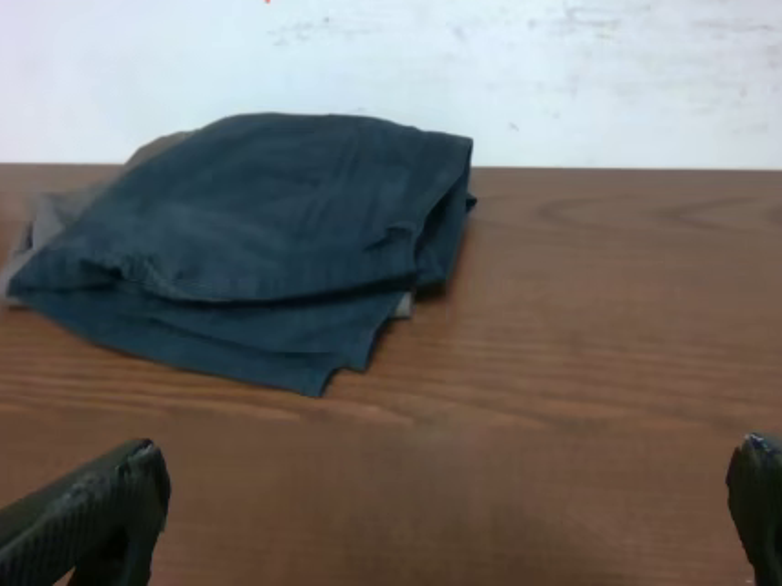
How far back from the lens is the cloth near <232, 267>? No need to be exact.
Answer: 14 inches
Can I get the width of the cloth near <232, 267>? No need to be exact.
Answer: 10 inches
